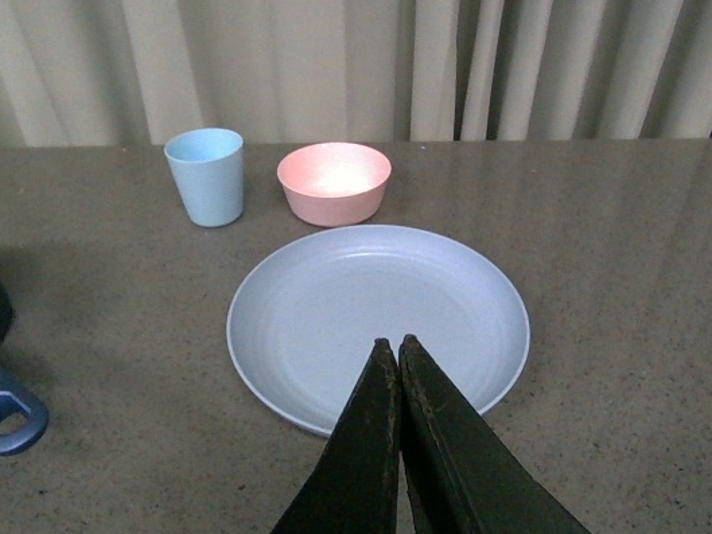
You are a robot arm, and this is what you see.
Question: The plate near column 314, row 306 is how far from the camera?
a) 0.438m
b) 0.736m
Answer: a

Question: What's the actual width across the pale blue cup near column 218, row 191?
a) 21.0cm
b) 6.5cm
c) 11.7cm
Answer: b

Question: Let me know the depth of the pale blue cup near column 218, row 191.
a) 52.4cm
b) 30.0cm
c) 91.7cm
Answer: a

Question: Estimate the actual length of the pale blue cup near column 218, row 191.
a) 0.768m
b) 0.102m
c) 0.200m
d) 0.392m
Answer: b

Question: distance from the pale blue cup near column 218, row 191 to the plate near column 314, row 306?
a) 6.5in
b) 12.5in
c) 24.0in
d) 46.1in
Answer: a

